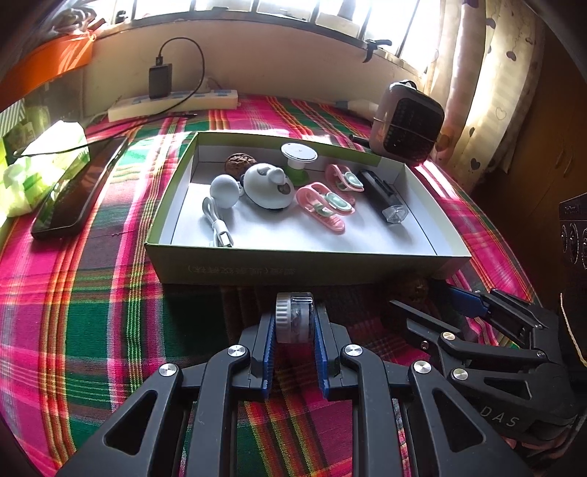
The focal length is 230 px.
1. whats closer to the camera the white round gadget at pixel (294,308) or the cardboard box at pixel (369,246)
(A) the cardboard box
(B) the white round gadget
B
